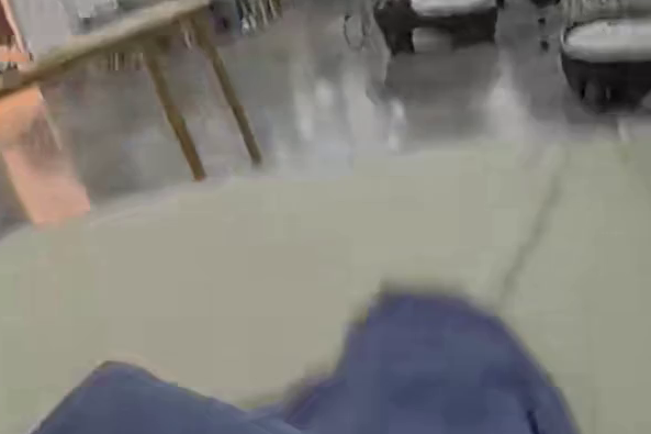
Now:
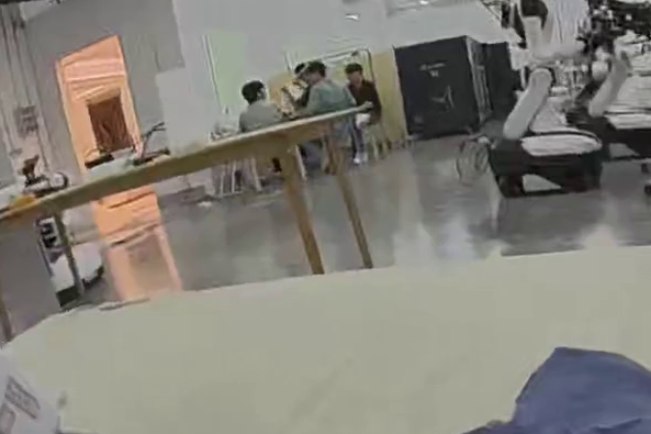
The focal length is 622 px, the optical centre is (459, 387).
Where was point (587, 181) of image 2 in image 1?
[480, 36]
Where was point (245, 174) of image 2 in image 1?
[127, 55]
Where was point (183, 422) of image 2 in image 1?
[39, 387]
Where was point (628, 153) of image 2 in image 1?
[525, 4]
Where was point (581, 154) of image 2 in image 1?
[470, 11]
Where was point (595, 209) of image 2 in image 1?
[488, 65]
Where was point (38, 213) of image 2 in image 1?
out of view
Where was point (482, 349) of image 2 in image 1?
[320, 277]
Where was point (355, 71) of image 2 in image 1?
out of view
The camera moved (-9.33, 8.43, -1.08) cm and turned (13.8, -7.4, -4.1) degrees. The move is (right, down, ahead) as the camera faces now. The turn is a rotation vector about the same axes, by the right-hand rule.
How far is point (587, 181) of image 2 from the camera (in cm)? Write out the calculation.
Same point in image 1: (480, 36)
Lens distortion: too large to triangulate
Depth by eye ~ 371.5 cm
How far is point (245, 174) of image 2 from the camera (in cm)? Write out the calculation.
Same point in image 1: (127, 55)
Lens distortion: too large to triangulate
Depth by eye ~ 673.9 cm
